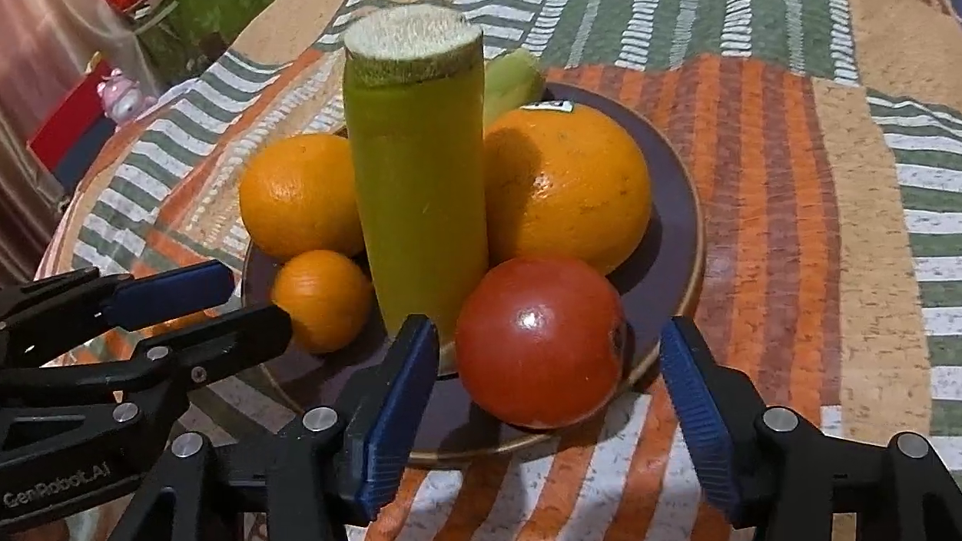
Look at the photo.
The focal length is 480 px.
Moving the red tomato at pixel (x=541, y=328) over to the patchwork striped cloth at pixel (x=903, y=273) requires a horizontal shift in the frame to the right.
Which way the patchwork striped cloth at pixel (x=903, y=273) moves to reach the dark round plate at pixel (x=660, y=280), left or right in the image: left.
